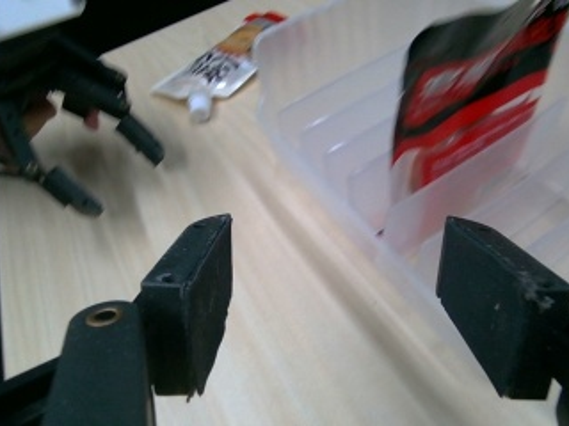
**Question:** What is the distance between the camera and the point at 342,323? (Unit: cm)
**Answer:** 21.5 cm

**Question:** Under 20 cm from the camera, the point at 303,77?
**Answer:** no

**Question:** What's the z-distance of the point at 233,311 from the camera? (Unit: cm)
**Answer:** 23.3 cm

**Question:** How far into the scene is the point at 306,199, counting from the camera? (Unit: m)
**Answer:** 0.275 m

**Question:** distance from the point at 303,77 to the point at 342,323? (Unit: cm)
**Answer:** 17.2 cm

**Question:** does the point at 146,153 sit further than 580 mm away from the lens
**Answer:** no

